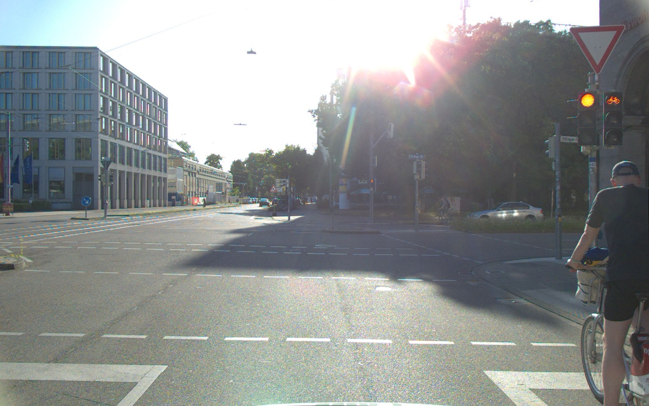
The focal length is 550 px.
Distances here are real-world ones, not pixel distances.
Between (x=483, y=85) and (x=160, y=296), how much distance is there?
38.6m

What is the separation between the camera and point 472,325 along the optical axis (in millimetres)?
7167

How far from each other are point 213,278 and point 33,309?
363cm

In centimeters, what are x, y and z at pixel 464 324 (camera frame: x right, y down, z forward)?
(177, 157, 717)

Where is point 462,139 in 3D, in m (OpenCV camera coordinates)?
(10.34, -4.47, 42.34)

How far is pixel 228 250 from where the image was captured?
16.5 meters

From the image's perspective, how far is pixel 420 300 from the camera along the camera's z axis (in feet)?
29.3

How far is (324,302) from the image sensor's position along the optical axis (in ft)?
28.4

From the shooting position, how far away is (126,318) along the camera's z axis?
7050mm

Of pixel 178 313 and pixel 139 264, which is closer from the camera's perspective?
pixel 178 313

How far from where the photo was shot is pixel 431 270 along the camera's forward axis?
12.8 metres

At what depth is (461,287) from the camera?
33.9 ft

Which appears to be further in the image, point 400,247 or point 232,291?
point 400,247

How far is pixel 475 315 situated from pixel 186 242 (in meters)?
13.3

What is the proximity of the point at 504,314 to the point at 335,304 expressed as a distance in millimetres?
2468

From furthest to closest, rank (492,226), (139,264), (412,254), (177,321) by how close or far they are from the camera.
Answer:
(492,226)
(412,254)
(139,264)
(177,321)

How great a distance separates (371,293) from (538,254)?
878cm

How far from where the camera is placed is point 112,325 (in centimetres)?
671

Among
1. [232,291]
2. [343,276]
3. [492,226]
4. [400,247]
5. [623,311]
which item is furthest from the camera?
[492,226]

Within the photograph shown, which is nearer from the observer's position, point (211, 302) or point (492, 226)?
point (211, 302)

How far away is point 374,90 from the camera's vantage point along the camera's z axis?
4543 cm

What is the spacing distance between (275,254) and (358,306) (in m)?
7.65

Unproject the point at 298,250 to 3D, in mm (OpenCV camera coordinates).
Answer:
(-966, 1503, 16952)
